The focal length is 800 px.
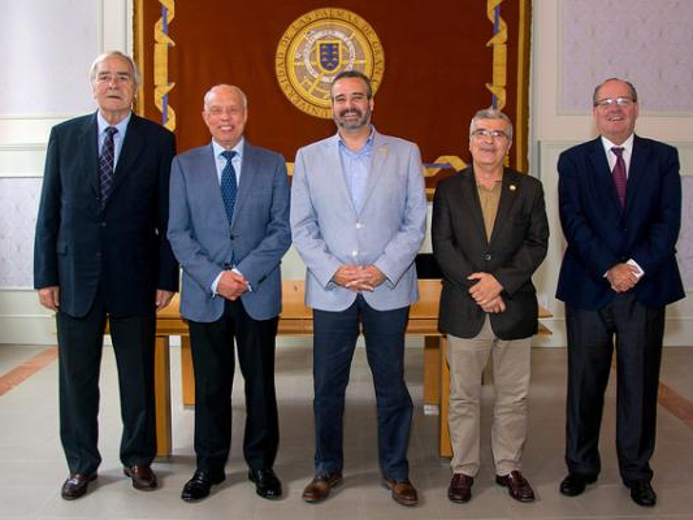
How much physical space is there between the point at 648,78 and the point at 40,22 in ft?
15.3

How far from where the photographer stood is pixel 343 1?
5951 mm

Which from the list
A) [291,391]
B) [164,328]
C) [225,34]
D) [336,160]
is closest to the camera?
[336,160]

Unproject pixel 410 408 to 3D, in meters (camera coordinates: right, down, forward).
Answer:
(0.25, 0.60, 3.18)

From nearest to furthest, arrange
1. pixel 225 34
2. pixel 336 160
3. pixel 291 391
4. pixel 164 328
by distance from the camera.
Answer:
pixel 336 160 < pixel 164 328 < pixel 291 391 < pixel 225 34

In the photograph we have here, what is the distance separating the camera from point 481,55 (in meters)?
5.99

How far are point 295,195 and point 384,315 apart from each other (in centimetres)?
58

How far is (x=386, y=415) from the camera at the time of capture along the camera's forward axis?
3.17m

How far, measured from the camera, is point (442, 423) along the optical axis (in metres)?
3.71

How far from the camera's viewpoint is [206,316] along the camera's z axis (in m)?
3.13

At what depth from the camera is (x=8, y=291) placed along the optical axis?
6336 mm

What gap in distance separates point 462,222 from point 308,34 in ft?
11.0

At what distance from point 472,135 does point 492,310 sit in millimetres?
680

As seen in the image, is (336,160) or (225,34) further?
(225,34)

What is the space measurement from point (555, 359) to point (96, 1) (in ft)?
14.3

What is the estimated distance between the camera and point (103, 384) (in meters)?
5.14

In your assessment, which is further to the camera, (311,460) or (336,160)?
(311,460)

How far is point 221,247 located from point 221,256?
36 mm

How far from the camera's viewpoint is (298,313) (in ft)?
12.3

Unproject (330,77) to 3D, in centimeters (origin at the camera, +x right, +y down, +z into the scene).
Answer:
(-12, -138, 603)

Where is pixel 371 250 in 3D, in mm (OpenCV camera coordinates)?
(94, -37, 3038)

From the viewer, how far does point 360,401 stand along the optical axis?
4.76 m
